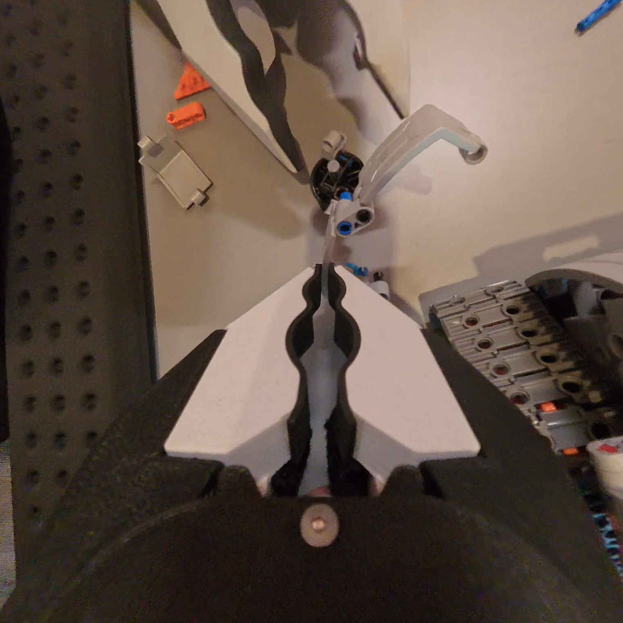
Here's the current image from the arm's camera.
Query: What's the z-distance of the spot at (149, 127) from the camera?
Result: 8.6 in
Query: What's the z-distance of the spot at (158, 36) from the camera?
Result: 8.5 in
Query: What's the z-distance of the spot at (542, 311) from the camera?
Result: 4.8 in
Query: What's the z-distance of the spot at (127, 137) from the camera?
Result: 8.2 in
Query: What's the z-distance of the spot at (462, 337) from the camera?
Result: 5.0 in
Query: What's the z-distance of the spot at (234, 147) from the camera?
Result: 8.0 in
